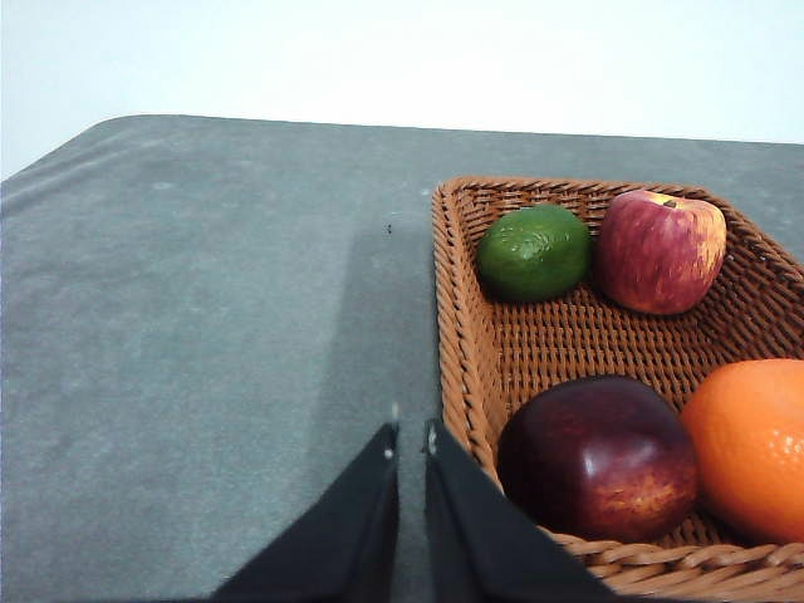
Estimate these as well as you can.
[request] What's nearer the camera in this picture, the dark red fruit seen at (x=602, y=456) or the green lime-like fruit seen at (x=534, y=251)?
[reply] dark red fruit
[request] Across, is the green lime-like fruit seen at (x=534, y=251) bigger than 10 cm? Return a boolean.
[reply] False
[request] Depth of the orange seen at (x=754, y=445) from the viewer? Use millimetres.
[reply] 201
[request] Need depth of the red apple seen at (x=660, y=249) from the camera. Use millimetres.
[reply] 319
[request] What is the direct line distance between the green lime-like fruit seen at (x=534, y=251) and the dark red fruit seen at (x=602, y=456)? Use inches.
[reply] 6.4
